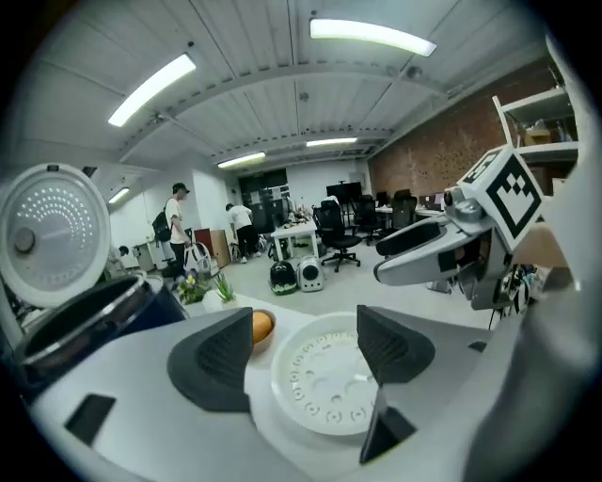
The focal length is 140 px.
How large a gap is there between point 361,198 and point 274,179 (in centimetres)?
297.2

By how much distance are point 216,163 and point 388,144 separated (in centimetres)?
464.4

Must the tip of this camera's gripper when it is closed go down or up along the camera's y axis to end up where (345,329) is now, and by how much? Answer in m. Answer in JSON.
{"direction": "down", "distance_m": 0.131}

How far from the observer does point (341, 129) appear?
2.96 m

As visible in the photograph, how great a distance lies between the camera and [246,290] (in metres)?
1.97

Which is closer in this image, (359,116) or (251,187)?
(359,116)

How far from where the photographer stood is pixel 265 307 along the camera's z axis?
397 millimetres

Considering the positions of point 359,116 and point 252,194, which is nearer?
point 359,116

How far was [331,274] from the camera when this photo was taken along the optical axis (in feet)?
6.94

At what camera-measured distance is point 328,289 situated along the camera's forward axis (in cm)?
173.4

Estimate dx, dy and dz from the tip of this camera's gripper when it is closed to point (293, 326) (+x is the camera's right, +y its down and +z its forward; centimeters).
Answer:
(-3.5, 15.5, 20.2)

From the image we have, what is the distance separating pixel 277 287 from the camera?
1.69m

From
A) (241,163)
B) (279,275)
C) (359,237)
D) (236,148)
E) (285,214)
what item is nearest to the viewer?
(279,275)

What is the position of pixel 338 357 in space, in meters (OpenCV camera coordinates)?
(0.060, 0.212, 0.211)

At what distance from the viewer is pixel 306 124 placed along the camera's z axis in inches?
103.87

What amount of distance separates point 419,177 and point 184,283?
3926mm

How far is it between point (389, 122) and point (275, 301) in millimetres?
4469

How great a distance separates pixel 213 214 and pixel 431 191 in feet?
16.59

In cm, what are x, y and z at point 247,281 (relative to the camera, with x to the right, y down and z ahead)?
(-97.6, 70.3, 227.7)

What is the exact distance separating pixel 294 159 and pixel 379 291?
439.1cm

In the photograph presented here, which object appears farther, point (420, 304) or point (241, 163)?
point (241, 163)

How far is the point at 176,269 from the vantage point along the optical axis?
2021mm

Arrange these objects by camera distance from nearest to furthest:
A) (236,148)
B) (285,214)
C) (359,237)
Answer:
(359,237)
(285,214)
(236,148)

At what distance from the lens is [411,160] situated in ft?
8.51

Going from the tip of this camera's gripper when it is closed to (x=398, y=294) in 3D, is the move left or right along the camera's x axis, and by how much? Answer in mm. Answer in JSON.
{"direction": "right", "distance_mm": 1028}

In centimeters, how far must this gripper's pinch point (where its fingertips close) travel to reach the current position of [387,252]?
14.5

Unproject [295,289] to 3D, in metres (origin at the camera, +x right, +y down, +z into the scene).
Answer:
(-0.124, 0.666, 1.841)
